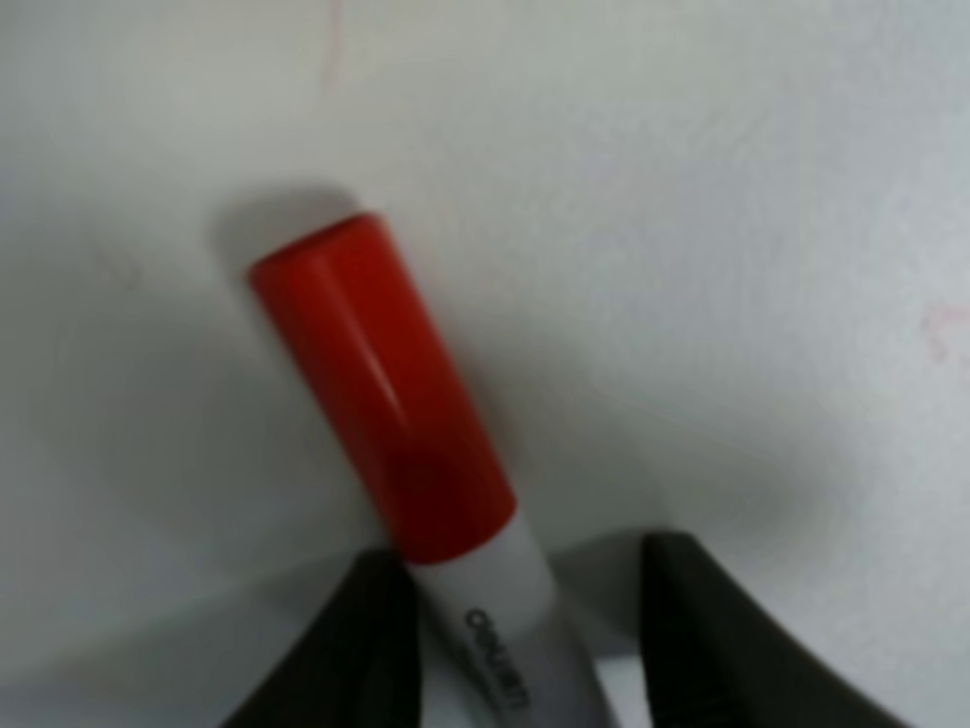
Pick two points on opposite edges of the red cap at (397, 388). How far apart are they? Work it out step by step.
Physical size ≈ 1.5 cm
Opposite edges: (332, 424), (448, 360)
Size in pixels = √((448 - 332)² + (424 - 360)²) = 132 px
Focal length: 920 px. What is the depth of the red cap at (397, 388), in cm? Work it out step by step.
Depth = focal length · physical size / size in pixels = 920 · 1.5 / 132 = 10.5 cm
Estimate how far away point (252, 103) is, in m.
0.102
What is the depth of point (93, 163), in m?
0.103
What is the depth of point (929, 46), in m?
0.103
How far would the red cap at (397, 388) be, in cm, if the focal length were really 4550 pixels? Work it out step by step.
Depth = focal length · physical size / size in pixels = 4550 · 1.5 / 132 = 51.7 cm
